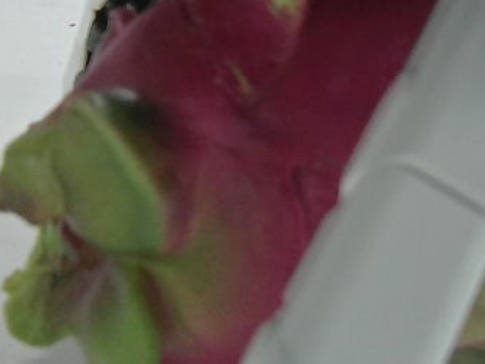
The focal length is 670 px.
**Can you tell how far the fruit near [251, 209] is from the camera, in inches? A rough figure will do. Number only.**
4

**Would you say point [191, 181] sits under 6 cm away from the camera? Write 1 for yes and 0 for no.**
0

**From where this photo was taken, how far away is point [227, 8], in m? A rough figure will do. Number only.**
0.10

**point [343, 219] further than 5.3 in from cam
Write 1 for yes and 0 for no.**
0

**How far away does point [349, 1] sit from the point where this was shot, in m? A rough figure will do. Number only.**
0.10

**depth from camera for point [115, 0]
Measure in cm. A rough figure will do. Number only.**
14

